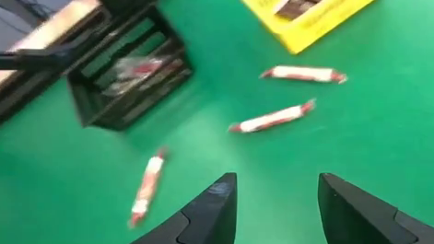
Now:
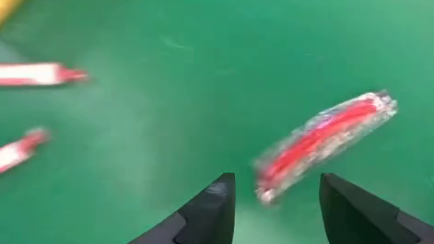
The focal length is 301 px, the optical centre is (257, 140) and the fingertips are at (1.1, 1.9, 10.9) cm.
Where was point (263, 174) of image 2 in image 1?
out of view
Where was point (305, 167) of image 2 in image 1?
out of view
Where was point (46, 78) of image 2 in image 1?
[326, 76]
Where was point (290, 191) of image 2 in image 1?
out of view
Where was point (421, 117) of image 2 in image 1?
out of view
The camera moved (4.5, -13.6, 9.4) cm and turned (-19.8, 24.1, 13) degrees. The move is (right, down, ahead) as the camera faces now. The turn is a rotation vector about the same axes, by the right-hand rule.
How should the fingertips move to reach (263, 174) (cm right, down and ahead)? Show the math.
Match in image 1: out of view, so can't triangulate
Depth ~ 19.2 cm
Right of the camera = (x - centre x) * depth / focal length = (263 - 257) * 19.2 / 301 = 0.4 cm
Down from the camera = (y - centre y) * depth / focal length = (174 - 140) * 19.2 / 301 = 2.2 cm
From the fingertips = (right, down, depth) - fingertips = (0.4, 2.2, 19.2) - (1.1, 1.9, 10.9) = (-0.7, 0.3, 8.3) cm
Would the fingertips close on that exact spot? no
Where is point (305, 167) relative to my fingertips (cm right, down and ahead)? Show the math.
Match in image 1: out of view, so can't triangulate
Depth ~ 19.3 cm
Right of the camera = (x - centre x) * depth / focal length = (305 - 257) * 19.3 / 301 = 3.1 cm
Down from the camera = (y - centre y) * depth / focal length = (167 - 140) * 19.3 / 301 = 1.7 cm
From the fingertips = (right, down, depth) - fingertips = (3.1, 1.7, 19.3) - (1.1, 1.9, 10.9) = (2.0, -0.2, 8.4) cm
Would the fingertips close on that exact spot? no
